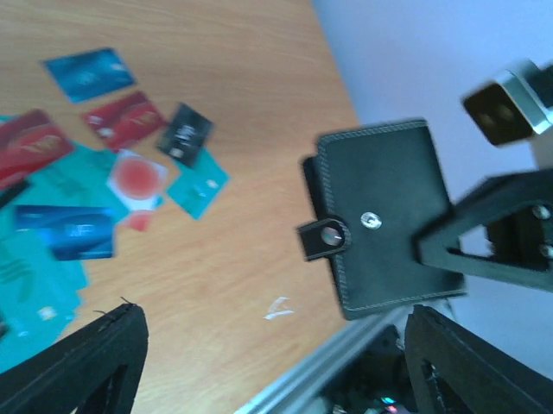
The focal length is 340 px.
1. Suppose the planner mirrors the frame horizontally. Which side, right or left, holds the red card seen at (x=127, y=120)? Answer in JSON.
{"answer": "right"}
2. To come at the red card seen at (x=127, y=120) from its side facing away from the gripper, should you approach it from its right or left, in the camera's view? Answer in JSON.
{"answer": "left"}
